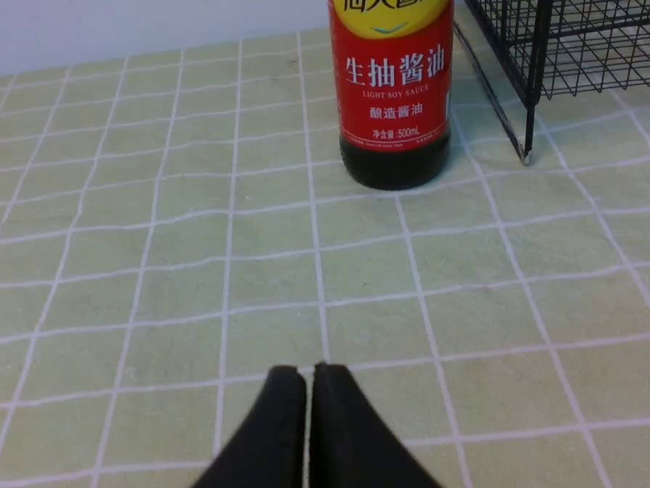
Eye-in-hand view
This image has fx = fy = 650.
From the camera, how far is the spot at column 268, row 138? about 43.3 centimetres
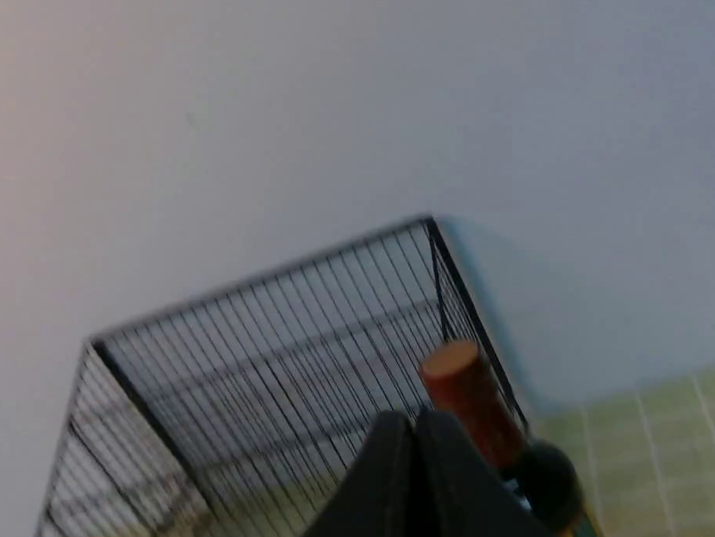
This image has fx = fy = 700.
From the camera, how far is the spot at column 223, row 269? about 64.0 centimetres
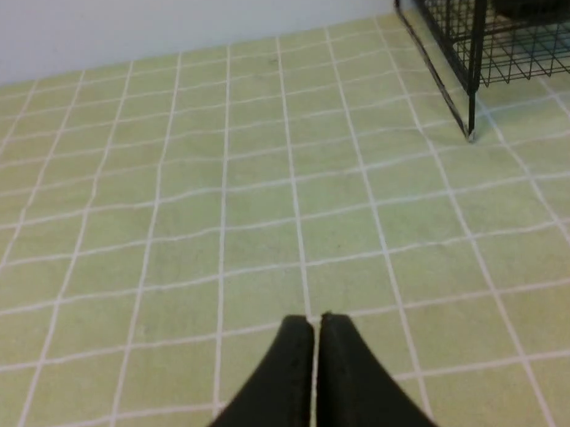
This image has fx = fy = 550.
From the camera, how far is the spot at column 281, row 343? about 10.0 centimetres
